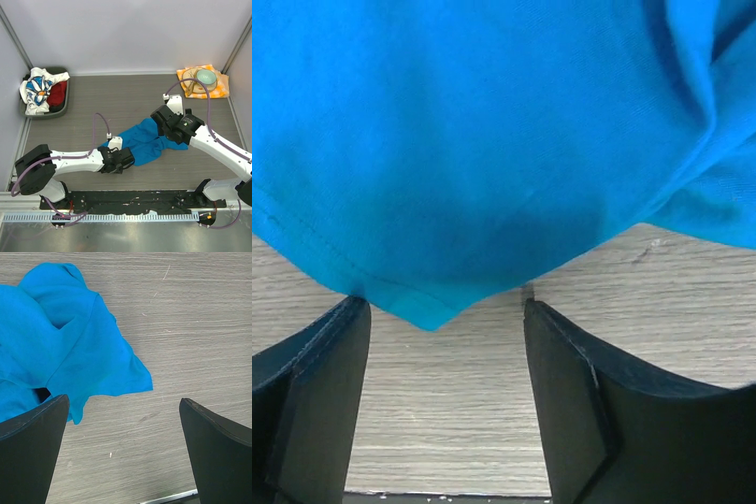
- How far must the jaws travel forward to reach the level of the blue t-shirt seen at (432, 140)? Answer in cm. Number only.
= 2.1
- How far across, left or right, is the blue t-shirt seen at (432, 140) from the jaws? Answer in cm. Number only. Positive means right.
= -0.3
